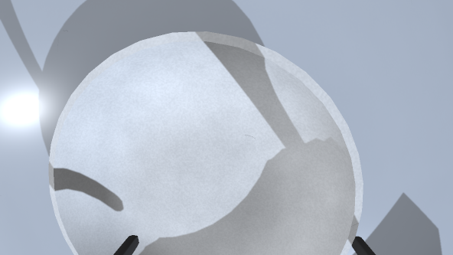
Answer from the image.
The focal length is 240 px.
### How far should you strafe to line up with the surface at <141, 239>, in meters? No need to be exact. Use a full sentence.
The sideways correction needed to align the end effector with the surface at <141, 239> is 0.05 m to the left.

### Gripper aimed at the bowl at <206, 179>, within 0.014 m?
No

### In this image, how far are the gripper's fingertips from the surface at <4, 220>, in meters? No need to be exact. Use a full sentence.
Right now, the surface at <4, 220> is 0.18 m from the gripper tips.

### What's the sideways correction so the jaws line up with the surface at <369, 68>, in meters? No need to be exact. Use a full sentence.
The side-to-side move that centers the gripper on the surface at <369, 68> is 0.06 m to the right.

